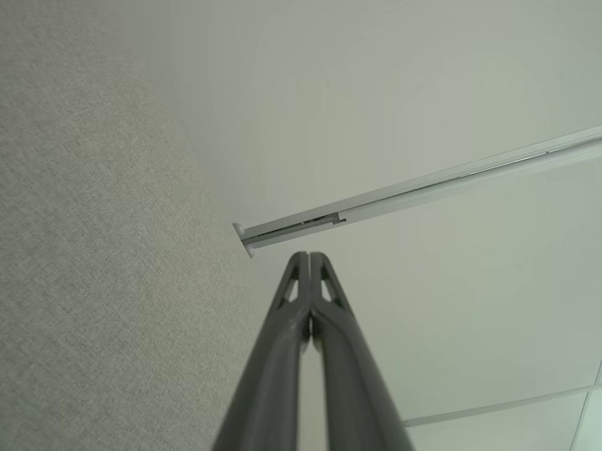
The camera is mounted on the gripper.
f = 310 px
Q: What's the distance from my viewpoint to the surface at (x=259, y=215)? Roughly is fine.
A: 31 in
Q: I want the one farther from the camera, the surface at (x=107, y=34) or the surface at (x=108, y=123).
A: the surface at (x=107, y=34)
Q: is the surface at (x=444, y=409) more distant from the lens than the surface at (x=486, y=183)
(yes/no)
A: yes
